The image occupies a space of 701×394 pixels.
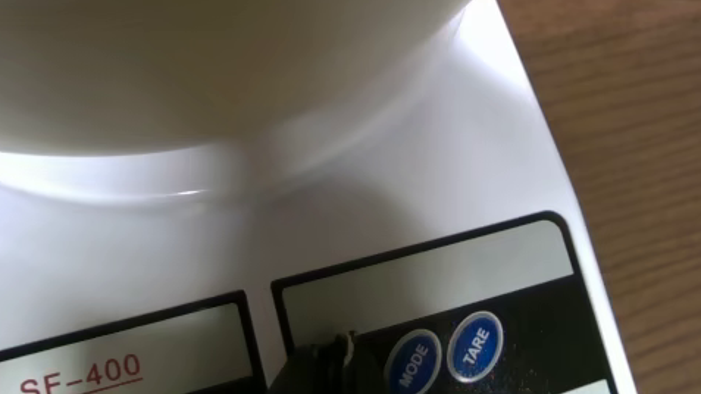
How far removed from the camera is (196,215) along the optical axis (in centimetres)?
9.8

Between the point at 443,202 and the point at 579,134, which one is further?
the point at 579,134

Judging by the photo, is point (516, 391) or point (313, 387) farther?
point (516, 391)

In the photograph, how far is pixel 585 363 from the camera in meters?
0.105

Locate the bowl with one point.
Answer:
(155, 47)

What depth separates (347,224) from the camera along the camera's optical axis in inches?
4.04

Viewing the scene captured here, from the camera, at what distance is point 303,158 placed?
0.342 ft

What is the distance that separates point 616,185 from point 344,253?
8.4 centimetres

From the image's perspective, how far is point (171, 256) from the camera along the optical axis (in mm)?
96

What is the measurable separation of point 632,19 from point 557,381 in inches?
4.60

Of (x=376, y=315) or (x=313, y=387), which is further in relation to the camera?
(x=376, y=315)

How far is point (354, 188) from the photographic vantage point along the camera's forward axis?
0.343 feet

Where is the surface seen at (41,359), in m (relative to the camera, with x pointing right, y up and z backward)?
(-0.059, -0.031, -0.088)

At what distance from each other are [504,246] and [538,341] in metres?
0.022

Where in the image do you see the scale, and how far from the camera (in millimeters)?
(507,135), 112 millimeters

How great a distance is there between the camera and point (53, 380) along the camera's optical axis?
0.087 meters

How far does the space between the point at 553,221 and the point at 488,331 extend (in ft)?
0.097

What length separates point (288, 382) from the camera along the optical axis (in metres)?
0.075

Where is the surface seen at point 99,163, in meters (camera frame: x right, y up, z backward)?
(-0.052, 0.007, -0.097)
